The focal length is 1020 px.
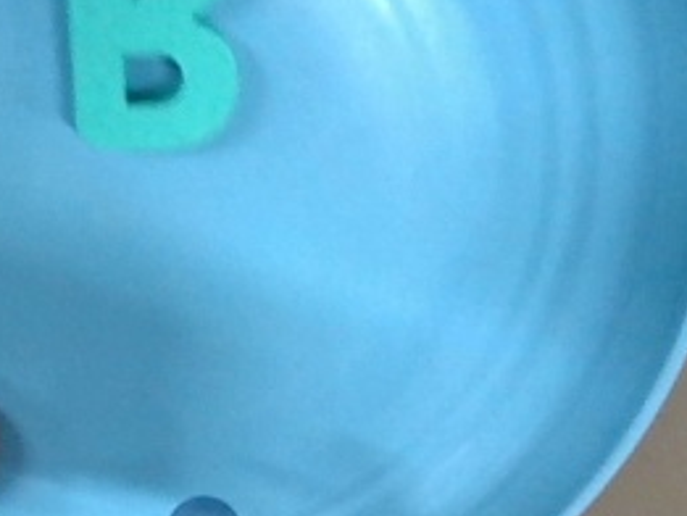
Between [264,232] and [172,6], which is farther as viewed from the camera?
[264,232]

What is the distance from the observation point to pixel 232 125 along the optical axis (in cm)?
16.5

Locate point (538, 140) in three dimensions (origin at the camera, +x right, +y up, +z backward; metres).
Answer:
(0.032, 0.019, -0.173)

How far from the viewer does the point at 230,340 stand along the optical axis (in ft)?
0.603

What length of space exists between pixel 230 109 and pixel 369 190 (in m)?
0.031

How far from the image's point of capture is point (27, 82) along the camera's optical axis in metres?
0.157

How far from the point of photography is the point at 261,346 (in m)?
0.185

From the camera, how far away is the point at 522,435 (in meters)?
0.191

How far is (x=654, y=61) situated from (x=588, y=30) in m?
0.011

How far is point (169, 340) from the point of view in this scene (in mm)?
182

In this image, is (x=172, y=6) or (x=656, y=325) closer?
(x=172, y=6)

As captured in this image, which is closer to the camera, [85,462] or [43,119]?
[43,119]

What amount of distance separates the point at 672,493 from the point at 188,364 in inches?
4.20

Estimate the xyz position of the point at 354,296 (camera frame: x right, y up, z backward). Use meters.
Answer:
(0.001, -0.007, -0.183)

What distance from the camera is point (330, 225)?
0.578ft

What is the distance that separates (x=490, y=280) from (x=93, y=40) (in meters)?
0.081

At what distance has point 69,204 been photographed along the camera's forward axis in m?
0.168

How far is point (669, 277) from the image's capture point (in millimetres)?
170

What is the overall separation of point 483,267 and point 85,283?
0.070 metres

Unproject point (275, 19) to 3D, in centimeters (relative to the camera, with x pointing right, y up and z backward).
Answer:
(-1.1, 3.7, -15.9)

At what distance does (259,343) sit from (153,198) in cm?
3.4
